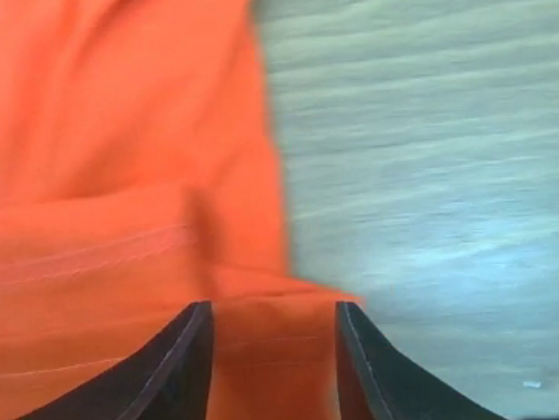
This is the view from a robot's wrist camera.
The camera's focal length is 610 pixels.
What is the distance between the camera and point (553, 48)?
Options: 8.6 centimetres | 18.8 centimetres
18.8 centimetres
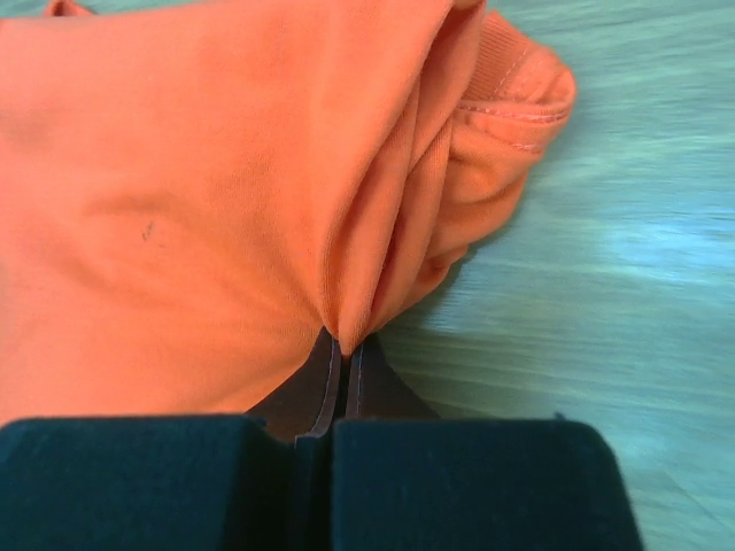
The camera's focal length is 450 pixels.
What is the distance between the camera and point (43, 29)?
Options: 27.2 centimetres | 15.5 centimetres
15.5 centimetres
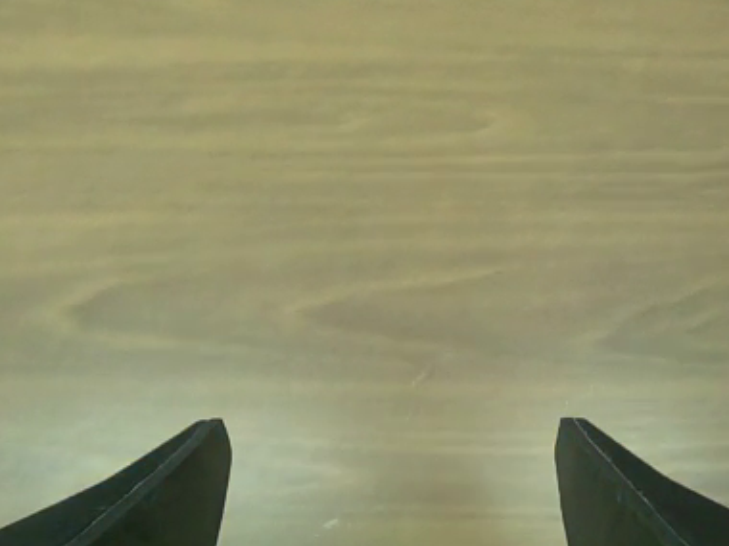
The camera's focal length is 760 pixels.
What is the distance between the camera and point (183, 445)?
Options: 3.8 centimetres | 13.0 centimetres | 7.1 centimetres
13.0 centimetres
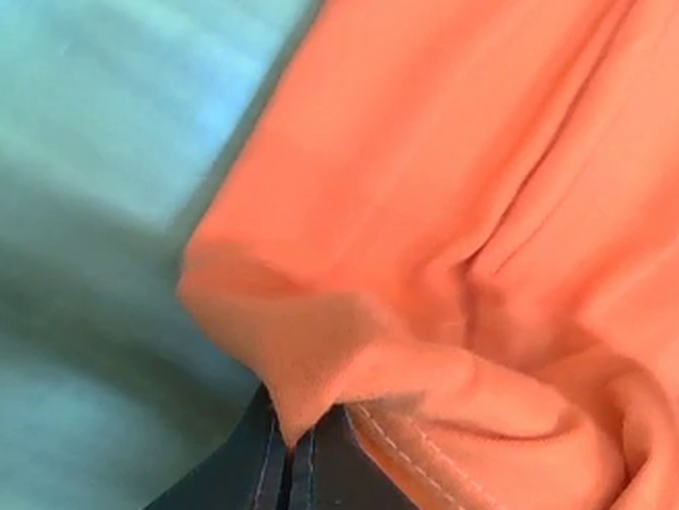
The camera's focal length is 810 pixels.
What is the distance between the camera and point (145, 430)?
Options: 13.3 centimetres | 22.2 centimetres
22.2 centimetres
